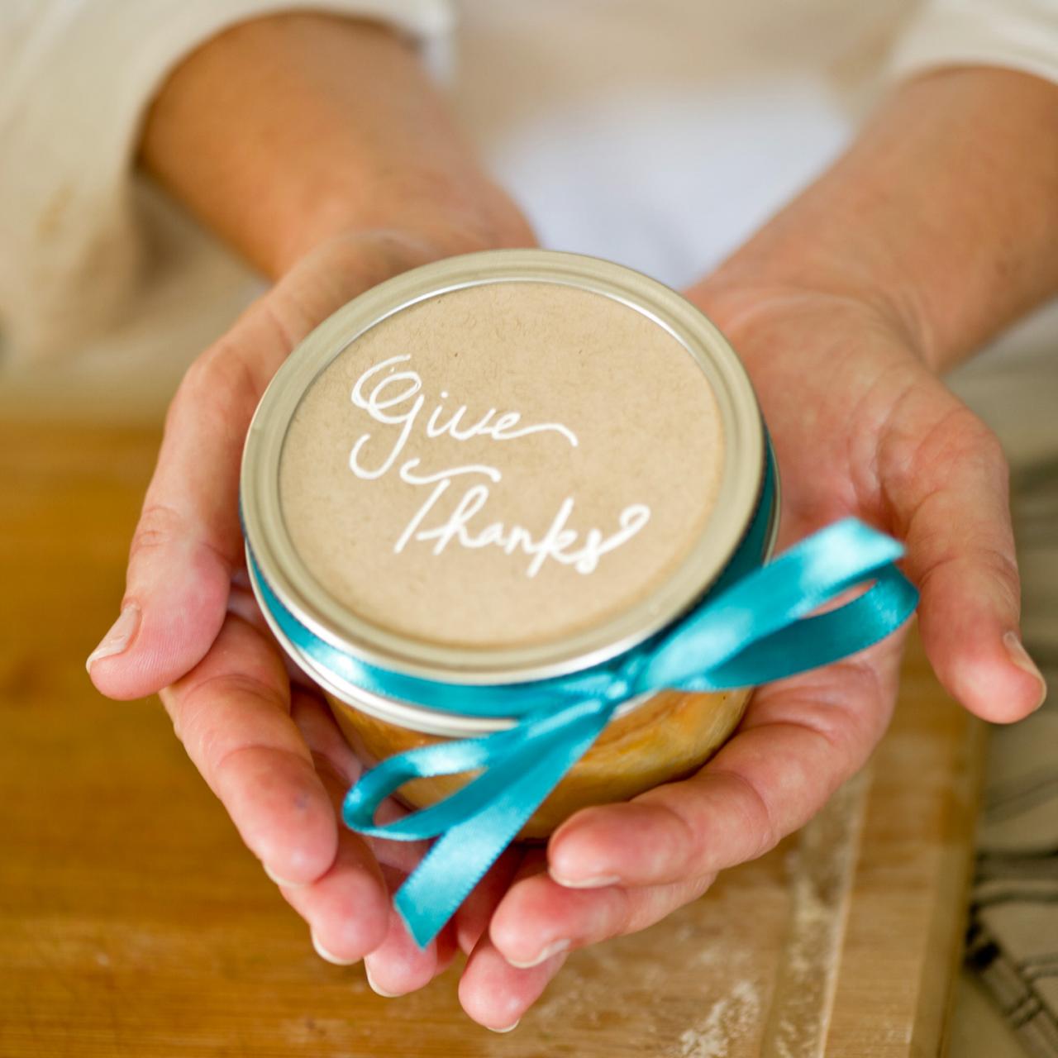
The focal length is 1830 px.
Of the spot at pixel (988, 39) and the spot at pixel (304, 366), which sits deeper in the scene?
the spot at pixel (988, 39)
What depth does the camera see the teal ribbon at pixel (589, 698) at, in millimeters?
292 mm
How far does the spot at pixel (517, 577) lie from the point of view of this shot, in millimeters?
299 mm
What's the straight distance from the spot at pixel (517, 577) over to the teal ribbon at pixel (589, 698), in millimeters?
23 mm
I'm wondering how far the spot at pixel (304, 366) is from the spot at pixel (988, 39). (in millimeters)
189 mm
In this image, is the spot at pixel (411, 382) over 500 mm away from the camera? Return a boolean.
false
